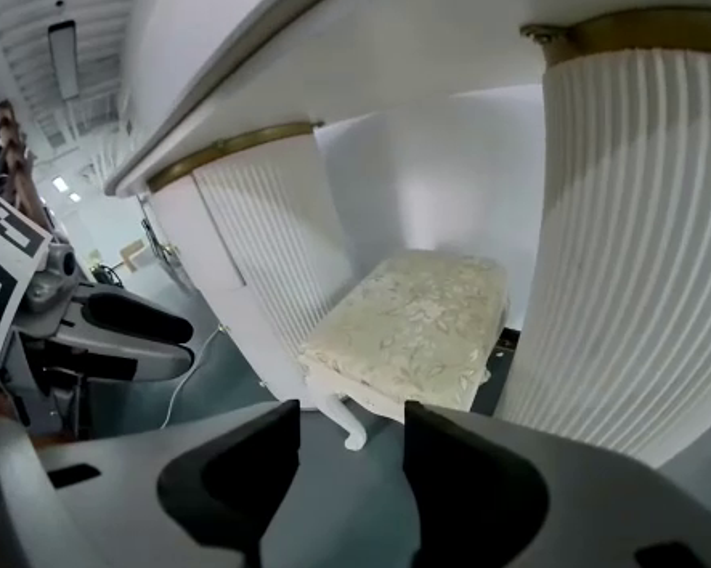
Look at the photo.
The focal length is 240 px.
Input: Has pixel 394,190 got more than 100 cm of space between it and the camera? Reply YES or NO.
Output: NO
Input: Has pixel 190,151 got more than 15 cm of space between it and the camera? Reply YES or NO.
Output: YES
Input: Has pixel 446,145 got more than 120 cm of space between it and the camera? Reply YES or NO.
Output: NO
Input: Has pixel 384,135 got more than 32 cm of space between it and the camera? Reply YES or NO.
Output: YES
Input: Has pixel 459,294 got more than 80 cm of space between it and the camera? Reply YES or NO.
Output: NO
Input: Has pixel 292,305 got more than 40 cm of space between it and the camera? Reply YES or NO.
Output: YES
